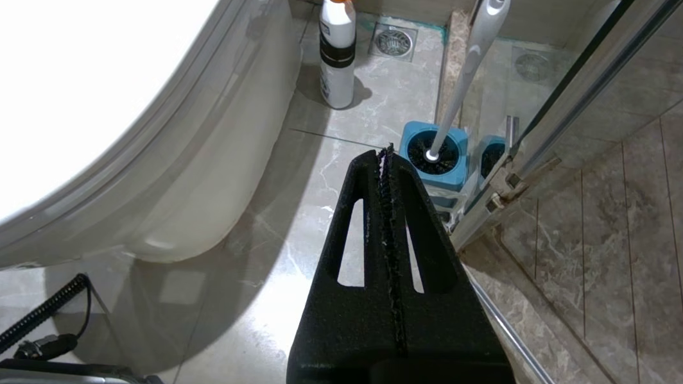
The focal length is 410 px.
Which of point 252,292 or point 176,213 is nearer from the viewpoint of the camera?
point 176,213

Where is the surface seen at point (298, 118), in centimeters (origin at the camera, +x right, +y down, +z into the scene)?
(-8.4, -14.0, 78.7)

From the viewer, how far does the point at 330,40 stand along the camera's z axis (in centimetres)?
63.9

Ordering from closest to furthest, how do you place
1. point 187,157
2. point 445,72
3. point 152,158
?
1. point 152,158
2. point 187,157
3. point 445,72

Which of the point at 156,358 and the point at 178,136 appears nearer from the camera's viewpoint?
the point at 178,136

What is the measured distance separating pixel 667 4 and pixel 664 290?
570 mm

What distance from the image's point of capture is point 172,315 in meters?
0.66

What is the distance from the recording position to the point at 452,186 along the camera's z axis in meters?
0.57

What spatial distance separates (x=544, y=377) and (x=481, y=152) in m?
0.32

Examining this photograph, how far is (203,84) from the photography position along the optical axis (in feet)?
1.20

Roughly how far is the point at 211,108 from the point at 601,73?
13.29 inches

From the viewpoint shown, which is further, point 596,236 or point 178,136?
point 596,236

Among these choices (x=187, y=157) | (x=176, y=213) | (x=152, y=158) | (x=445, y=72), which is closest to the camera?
(x=152, y=158)

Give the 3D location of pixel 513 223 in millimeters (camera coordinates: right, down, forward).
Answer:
(278, 51, 673)

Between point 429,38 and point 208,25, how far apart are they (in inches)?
24.37

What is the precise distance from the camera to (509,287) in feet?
2.03

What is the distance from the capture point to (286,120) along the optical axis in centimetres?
78.6

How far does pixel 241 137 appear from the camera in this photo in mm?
646

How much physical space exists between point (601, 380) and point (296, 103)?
0.66 meters

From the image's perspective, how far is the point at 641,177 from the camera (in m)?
0.71

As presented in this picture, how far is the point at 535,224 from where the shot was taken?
2.212 ft

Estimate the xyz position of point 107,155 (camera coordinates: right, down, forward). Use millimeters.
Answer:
(-184, -29, 321)
